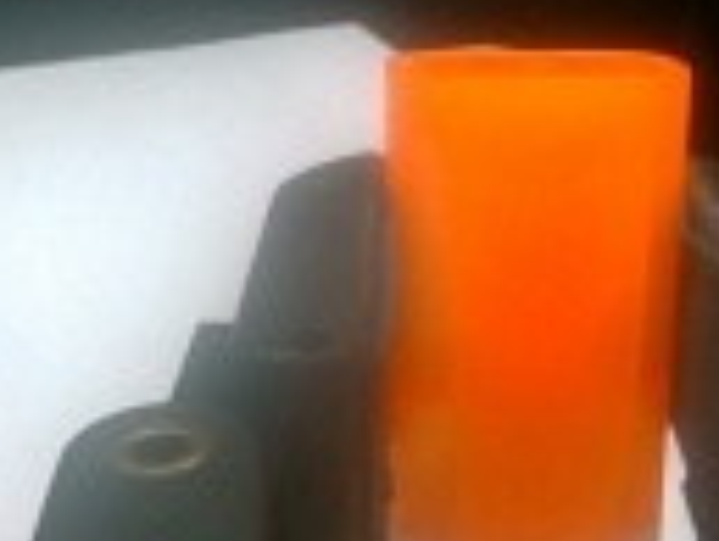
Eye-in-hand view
| the surface at column 13, row 197 z distance from camera (cm) | 43.6 |
| depth to the surface at column 30, row 460 (cm) | 32.9 |
| the surface at column 298, row 343 z-depth (cm) | 7.7 |
| the surface at column 186, row 131 distance from viewpoint (cm) | 49.3 |
| the surface at column 337, row 92 depth (from camera) (cm) | 53.8 |
| the surface at column 52, row 214 distance from viewpoint (cm) | 43.2 |
| the surface at column 376, row 80 camera range (cm) | 55.3 |
